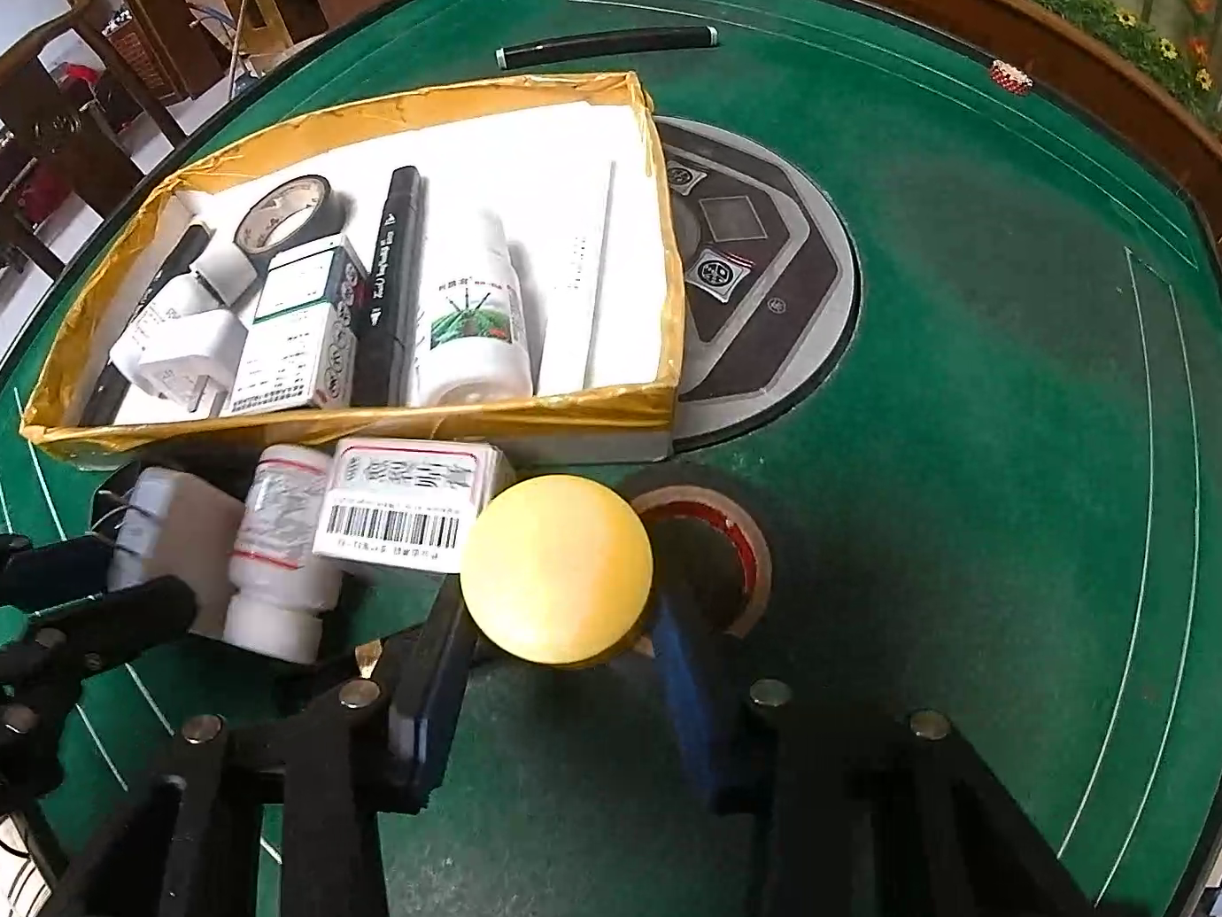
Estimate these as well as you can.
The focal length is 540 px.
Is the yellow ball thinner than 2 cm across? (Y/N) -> N
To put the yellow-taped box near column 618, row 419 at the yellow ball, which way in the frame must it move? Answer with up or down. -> down
